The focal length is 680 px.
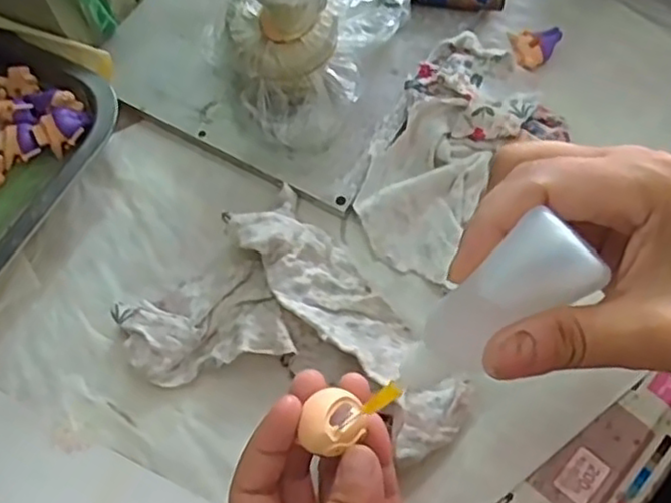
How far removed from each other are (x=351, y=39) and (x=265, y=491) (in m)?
0.26

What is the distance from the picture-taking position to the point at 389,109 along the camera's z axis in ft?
1.32

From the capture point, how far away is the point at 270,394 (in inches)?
13.35

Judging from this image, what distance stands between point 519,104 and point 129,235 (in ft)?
0.77

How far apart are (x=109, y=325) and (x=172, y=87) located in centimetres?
15.5

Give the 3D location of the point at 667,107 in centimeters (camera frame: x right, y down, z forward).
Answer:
(19.3, -8.4, 40.0)

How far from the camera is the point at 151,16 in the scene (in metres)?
0.44

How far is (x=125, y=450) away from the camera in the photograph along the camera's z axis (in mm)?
330

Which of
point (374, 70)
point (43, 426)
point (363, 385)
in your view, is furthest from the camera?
point (374, 70)

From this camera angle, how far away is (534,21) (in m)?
0.43

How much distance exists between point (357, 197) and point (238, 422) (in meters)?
0.14

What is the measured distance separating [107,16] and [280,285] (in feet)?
0.72

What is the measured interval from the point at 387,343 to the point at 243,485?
0.10 meters

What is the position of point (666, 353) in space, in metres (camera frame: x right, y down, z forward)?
(0.107, 0.033, 0.222)

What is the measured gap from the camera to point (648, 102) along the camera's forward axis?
0.40 metres

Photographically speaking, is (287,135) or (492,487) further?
(287,135)

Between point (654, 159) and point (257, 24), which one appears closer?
point (654, 159)

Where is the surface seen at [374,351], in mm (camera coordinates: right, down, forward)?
(19, 48, 326)

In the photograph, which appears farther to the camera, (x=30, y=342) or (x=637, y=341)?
(x=30, y=342)

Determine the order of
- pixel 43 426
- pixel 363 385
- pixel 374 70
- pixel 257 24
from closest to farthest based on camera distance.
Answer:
pixel 363 385 → pixel 43 426 → pixel 257 24 → pixel 374 70

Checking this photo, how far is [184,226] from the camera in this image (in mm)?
387

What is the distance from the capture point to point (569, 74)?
1.351 ft

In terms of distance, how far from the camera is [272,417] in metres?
0.27
